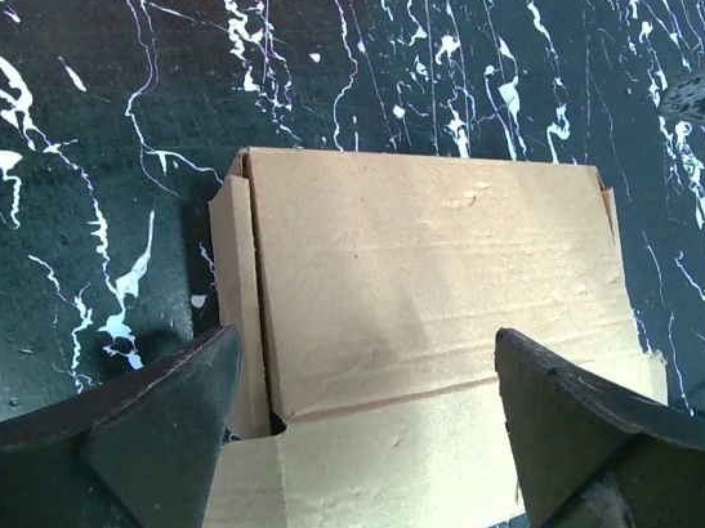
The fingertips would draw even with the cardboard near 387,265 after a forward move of 3.4 cm.
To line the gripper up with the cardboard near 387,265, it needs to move 0.8 cm right.
